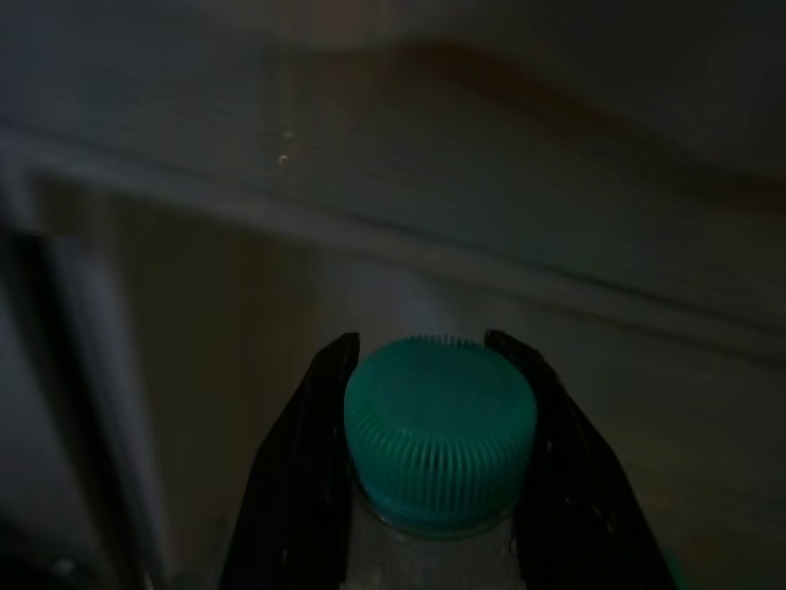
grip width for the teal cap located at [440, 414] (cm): 2.6
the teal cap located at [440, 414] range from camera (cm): 6.9
